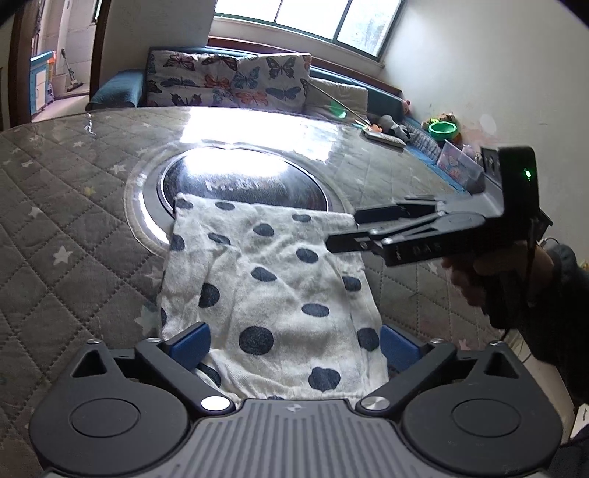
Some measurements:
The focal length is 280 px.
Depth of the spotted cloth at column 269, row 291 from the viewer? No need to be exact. Close to 19 cm.
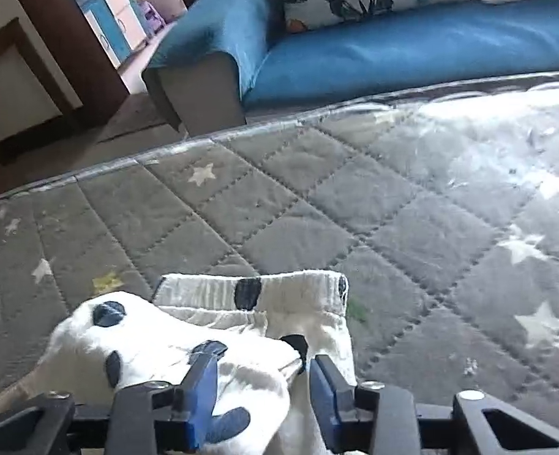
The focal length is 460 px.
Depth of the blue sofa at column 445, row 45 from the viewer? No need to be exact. Close to 100 cm.
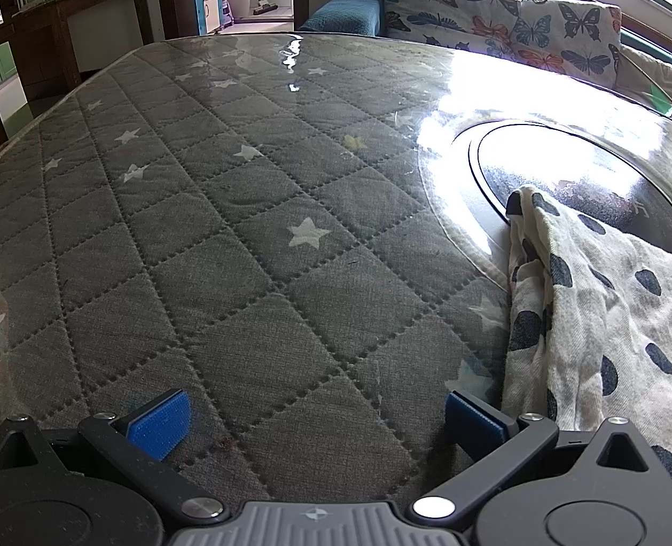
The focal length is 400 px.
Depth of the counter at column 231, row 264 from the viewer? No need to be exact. Close to 19 cm.
